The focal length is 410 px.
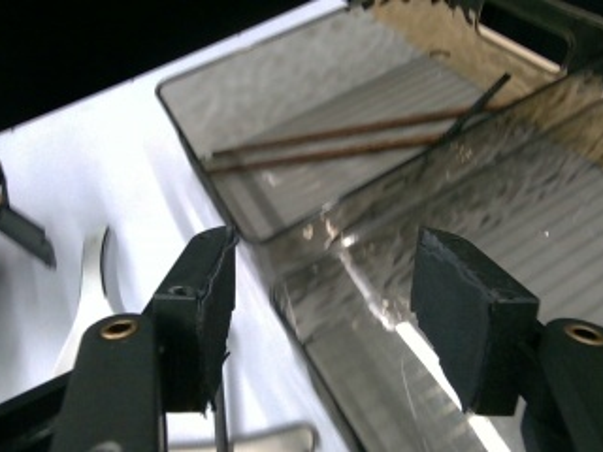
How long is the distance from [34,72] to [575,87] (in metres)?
0.723

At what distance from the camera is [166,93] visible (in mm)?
275

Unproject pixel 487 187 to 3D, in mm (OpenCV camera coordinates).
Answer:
(98, -21, 221)

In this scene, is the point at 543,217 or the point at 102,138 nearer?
the point at 543,217

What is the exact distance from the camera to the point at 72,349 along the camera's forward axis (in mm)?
237

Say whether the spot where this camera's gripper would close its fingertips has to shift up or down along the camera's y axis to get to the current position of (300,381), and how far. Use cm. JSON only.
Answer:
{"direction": "down", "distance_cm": 7.9}

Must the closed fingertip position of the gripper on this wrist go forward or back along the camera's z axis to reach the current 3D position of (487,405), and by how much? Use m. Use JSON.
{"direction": "back", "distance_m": 0.037}

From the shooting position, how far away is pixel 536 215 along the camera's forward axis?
26.9cm

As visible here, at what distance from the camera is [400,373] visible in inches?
8.69

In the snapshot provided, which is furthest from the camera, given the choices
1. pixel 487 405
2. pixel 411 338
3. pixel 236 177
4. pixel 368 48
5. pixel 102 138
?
pixel 102 138

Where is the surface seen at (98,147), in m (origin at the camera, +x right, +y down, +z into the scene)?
(-0.184, -0.071, 0.363)

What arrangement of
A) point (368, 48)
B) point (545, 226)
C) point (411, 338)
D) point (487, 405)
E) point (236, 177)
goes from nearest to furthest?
point (487, 405) < point (411, 338) < point (545, 226) < point (236, 177) < point (368, 48)

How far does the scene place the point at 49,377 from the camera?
24.2cm

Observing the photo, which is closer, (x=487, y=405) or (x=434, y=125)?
(x=487, y=405)

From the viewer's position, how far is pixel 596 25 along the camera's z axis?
26.1cm

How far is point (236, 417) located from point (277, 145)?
0.203 meters

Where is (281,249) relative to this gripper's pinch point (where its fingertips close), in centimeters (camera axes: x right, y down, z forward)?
(-1.4, 0.5, 8.4)

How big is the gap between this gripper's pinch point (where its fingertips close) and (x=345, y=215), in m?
0.096

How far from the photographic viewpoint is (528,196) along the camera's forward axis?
26.1cm

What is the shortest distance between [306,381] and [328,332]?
3.0cm

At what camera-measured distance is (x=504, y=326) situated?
0.071 m

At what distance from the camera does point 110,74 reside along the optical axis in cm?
69.0

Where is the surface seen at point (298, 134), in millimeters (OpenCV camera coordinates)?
(-3, -75, 337)

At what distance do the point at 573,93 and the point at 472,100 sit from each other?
94 millimetres

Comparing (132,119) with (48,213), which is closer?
(48,213)

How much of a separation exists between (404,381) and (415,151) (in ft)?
0.554
